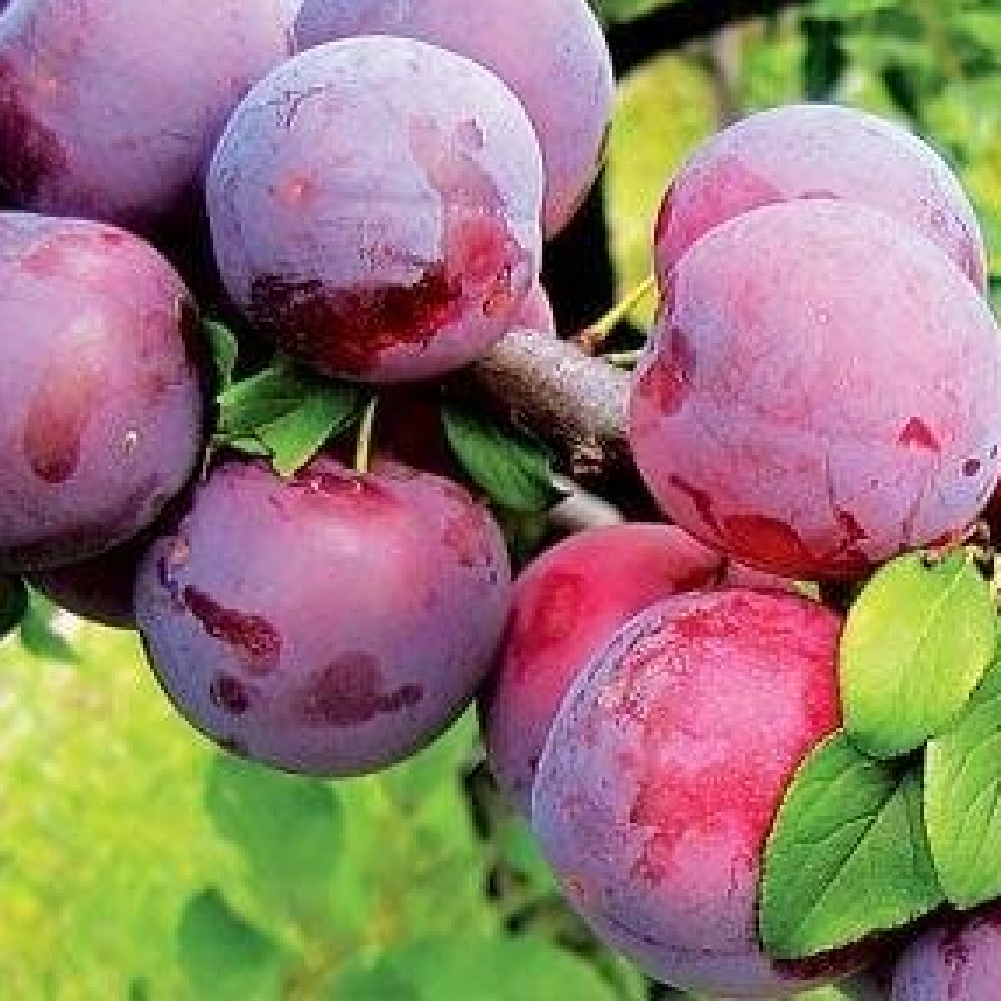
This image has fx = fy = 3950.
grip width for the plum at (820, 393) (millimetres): 47
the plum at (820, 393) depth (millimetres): 497
